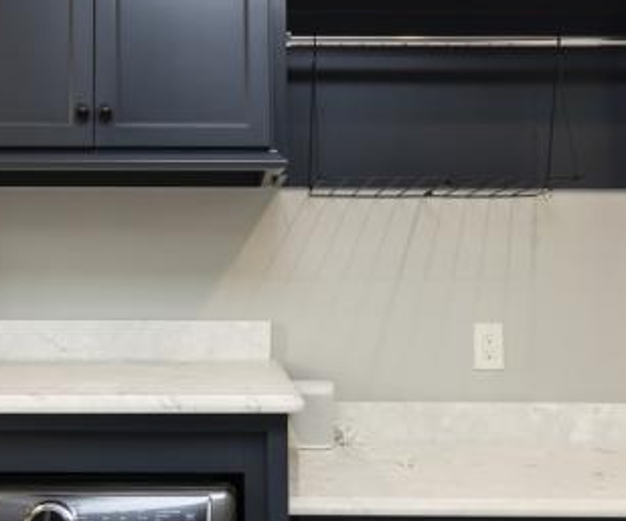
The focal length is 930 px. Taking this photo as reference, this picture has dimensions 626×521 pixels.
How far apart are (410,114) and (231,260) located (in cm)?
56

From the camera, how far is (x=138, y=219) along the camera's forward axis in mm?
2310

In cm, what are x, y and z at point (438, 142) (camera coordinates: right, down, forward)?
(30, -28, 238)

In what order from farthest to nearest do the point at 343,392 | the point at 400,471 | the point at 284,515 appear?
1. the point at 343,392
2. the point at 400,471
3. the point at 284,515

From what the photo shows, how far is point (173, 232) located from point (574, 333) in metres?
1.03

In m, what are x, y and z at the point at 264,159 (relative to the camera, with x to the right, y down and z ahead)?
(-0.11, -0.21, 1.99)

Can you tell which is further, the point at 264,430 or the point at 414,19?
the point at 414,19

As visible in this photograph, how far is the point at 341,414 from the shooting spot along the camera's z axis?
7.45 feet

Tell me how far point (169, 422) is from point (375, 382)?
0.88m

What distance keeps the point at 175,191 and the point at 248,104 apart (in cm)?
42

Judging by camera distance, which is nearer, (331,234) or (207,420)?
(207,420)

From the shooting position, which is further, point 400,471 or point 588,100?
point 588,100

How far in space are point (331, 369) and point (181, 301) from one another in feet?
1.35

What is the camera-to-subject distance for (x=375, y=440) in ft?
7.43

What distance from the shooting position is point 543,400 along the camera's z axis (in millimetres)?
2364

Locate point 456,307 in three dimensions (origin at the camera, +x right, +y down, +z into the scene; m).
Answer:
(0.35, 0.12, 2.36)

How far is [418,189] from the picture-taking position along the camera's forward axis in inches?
93.2

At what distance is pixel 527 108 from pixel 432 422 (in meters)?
0.80

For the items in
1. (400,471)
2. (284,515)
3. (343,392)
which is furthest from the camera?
(343,392)

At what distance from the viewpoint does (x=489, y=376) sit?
92.7 inches

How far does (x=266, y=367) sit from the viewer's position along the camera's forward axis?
2100mm

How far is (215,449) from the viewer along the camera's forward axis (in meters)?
1.55

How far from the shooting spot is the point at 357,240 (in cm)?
235
